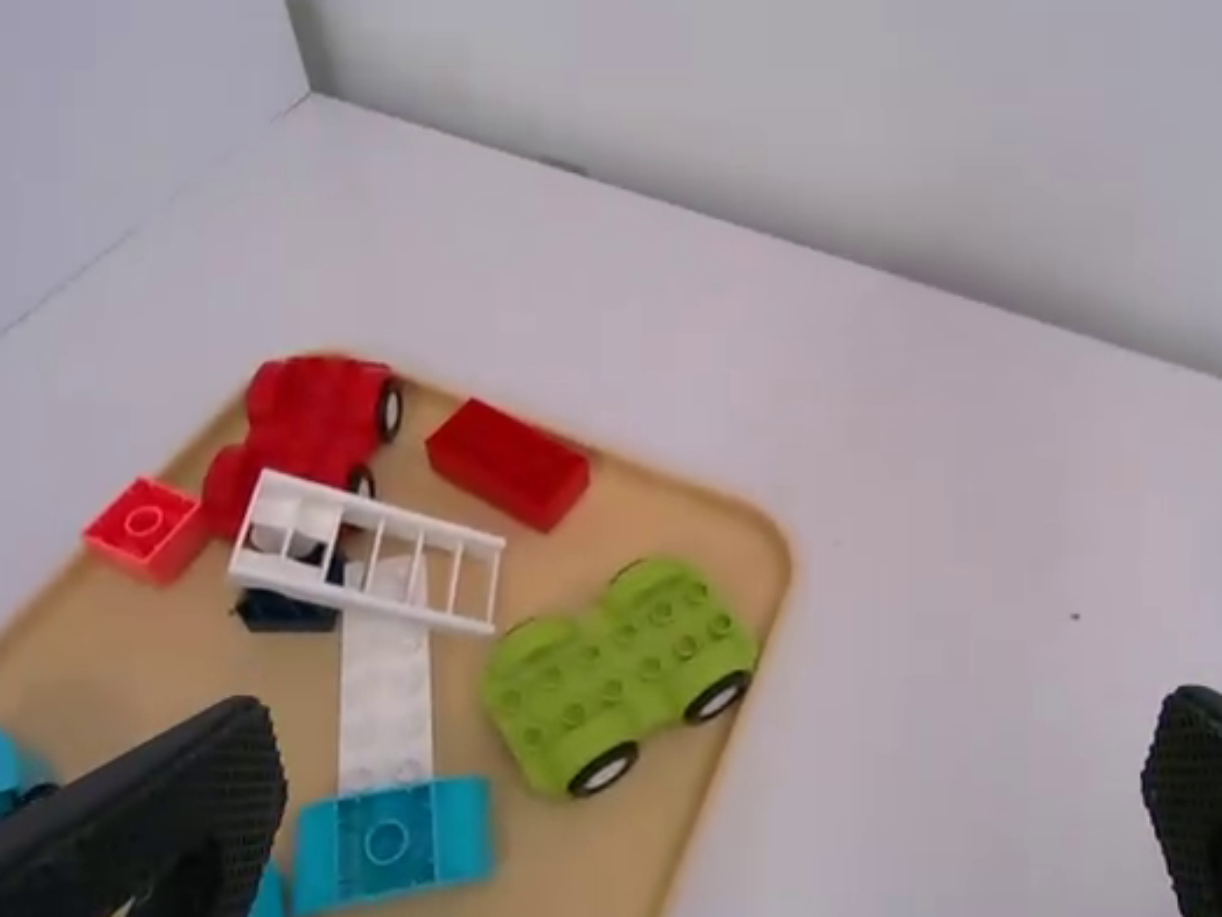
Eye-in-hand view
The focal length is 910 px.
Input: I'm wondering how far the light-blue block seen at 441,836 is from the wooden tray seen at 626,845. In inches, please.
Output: 2.5
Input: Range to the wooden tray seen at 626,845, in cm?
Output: 31.5
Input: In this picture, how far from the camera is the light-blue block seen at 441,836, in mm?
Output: 291
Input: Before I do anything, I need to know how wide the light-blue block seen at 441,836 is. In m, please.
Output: 0.033
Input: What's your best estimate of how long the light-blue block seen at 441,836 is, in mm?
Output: 60
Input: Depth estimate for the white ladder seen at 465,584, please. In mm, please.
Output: 368
